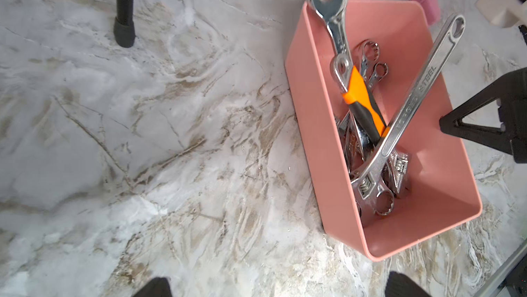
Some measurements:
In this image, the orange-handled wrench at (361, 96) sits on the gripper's right.
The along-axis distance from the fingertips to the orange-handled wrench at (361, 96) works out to 16.3 centimeters.
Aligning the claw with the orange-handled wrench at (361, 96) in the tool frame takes 7.9 centimeters to the right and 3.2 centimeters up.
